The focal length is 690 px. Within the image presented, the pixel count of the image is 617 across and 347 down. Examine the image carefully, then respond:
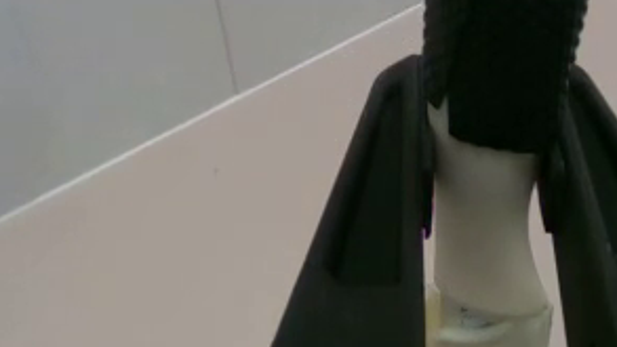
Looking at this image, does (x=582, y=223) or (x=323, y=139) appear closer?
(x=582, y=223)

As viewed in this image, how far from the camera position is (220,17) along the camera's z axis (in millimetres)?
581

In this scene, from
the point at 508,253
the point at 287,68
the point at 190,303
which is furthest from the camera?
the point at 287,68

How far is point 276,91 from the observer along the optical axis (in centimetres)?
64.8

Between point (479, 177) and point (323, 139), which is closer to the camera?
point (479, 177)

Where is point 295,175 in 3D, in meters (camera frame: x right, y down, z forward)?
(-0.009, 0.002, 0.569)

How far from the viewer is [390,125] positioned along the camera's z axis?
0.338 feet

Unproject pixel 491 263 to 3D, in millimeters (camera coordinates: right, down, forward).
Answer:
(31, 16, 114)

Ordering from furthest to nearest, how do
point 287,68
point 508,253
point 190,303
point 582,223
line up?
point 287,68, point 190,303, point 508,253, point 582,223

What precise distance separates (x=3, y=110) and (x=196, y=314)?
0.20 meters

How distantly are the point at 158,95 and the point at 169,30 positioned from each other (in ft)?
0.19

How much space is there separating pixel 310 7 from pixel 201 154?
0.17m

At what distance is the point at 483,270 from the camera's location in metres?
0.12

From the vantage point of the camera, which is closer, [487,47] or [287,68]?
[487,47]

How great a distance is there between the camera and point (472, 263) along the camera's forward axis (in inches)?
4.51

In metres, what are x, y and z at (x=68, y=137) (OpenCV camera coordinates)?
(-0.177, -0.028, 0.552)

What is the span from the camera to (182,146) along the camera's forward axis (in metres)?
0.61

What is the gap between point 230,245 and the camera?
0.52m

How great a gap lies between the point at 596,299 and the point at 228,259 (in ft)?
1.45

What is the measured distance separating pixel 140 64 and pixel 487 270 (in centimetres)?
48.1

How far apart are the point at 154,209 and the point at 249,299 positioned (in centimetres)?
12.7

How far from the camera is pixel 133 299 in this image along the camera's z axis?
48.7 cm

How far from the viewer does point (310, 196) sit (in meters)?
0.55
